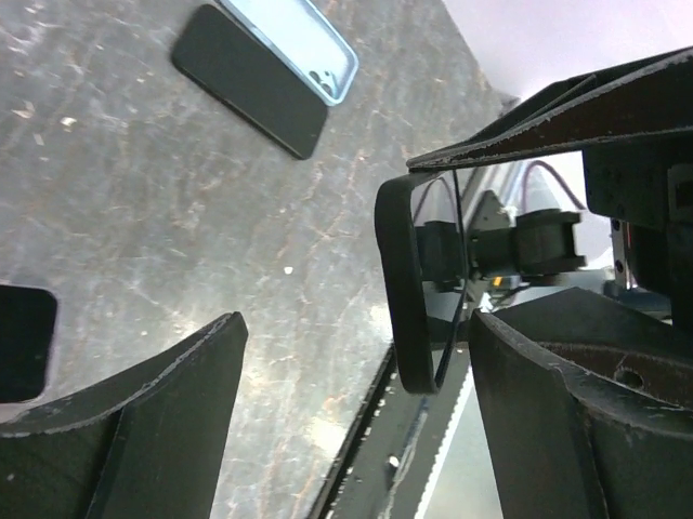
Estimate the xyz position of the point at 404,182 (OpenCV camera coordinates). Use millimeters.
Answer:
(19, -25, 149)

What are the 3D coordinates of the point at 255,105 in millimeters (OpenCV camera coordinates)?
(-81, -138, 418)

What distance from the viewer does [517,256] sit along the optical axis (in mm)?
557

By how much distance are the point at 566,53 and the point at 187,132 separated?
0.566m

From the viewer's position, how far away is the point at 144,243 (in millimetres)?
351

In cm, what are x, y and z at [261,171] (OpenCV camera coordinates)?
(-7.6, -8.0, 42.4)

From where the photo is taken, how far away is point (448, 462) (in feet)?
1.815

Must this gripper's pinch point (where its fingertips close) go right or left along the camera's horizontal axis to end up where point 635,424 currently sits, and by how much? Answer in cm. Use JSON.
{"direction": "right", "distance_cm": 3.5}

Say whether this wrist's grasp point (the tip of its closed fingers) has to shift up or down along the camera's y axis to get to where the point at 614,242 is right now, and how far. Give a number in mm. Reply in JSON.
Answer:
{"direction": "up", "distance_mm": 27}

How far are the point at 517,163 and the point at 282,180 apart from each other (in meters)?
0.452

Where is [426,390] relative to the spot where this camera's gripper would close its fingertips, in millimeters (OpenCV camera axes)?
(23, 25, 5)

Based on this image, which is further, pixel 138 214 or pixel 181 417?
pixel 138 214

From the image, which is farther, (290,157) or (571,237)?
(571,237)

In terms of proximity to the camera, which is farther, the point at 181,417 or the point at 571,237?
the point at 571,237

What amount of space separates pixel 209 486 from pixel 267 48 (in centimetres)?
41.3

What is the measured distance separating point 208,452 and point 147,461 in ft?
0.111

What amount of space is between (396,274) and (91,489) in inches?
3.93

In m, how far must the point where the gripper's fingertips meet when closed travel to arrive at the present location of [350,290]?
0.332

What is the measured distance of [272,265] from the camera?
0.423 metres

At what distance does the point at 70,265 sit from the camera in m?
0.318

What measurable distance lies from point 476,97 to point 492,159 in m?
0.563

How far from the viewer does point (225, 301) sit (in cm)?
39.0

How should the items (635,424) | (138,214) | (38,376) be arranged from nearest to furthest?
(635,424) → (38,376) → (138,214)

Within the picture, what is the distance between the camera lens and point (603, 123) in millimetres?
143

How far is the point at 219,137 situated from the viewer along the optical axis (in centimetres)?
40.0

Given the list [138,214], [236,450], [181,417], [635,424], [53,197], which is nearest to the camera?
[635,424]

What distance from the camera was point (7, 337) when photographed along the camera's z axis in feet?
0.935
